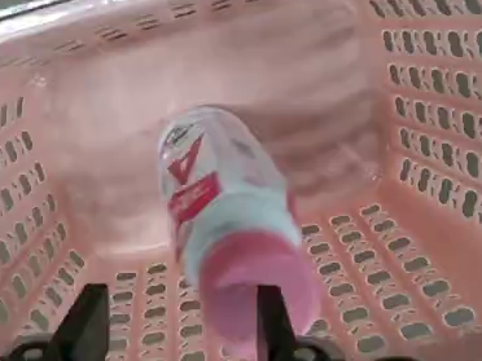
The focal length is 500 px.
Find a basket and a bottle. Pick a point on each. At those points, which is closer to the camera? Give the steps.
Basket: pixel (411, 48), depth: about 29.4 cm
Bottle: pixel (236, 232), depth: about 16.6 cm
Compare the depths: 16.6 < 29.4
Closer to the camera: bottle
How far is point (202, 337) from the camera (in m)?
0.277
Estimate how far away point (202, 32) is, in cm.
33.4
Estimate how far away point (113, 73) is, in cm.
33.8
